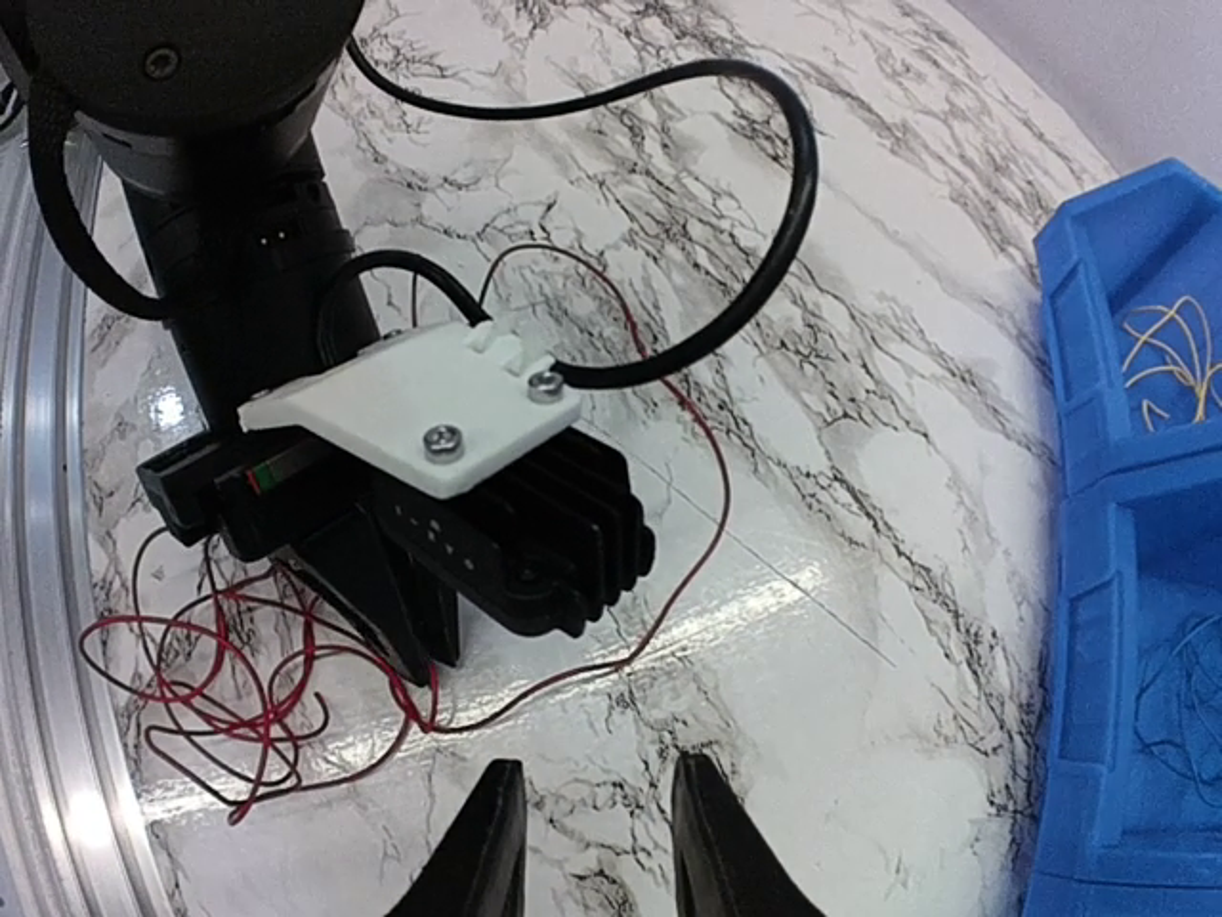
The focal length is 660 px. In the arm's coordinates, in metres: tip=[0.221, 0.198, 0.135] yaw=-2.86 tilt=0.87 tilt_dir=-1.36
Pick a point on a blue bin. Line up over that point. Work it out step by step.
Blue bin: at (1131, 247)
Going straight down, the gripper lands at: (568, 756)
Gap right in the picture ≈ 0.286 m
Gap up in the picture ≈ 0.206 m
Picture right, in the arm's axes = (cos(yaw), sin(yaw)) = (cos(-2.86), sin(-2.86)) = (-0.961, -0.278)
Picture up, in the arm's axes = (-sin(yaw), cos(yaw)) = (0.278, -0.961)
Move = gap right · picture right + gap up · picture up = 0.286 · (-0.961, -0.278) + 0.206 · (0.278, -0.961) = (-0.218, -0.277) m
New position = tip + move = (0.221, 0.198) + (-0.218, -0.277) = (0.003, -0.079) m
Distance to move = √((-0.218)² + (-0.277)²) = 0.352 m
Already lined up (within 0.02 m)? 0.352 ≥ 0.02, so no
